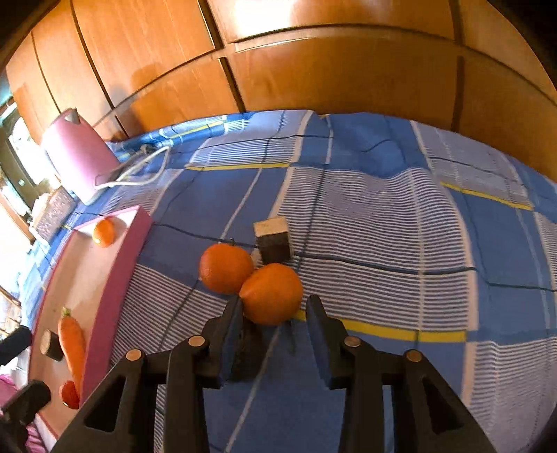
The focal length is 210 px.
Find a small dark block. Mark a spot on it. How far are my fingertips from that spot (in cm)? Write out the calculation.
Where the fingertips would meet: pixel (275, 301), depth ≈ 12.9 cm
Small dark block: pixel (273, 239), depth ≈ 14.8 cm
Forward = object depth - fingertip depth = 14.8 - 12.9 = 1.9 cm
Right of the fingertips ≈ -0.1 cm
Down from the fingertips ≈ -3.9 cm
Straight-line distance = √(forward² + right² + down²) = √(1.9² + (-0.1)² + (-3.9)²) = 4.3 cm
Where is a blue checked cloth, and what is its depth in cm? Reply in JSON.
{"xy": [400, 216], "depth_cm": 16.2}
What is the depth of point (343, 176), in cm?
20.7
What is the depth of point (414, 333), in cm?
10.9
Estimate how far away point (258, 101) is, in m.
0.33
